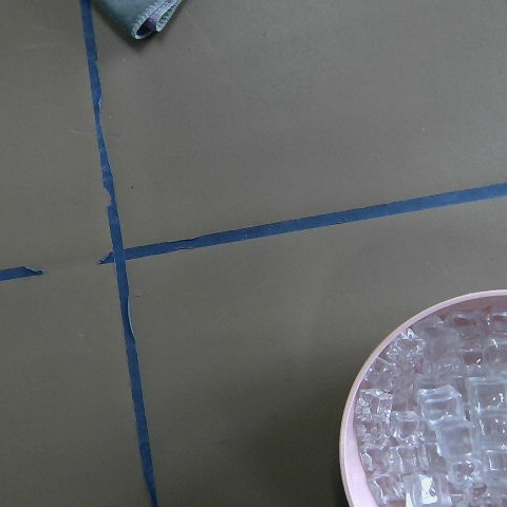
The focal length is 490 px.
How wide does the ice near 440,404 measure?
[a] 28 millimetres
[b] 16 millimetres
a
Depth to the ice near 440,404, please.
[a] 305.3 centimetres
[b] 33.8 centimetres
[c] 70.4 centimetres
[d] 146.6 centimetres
b
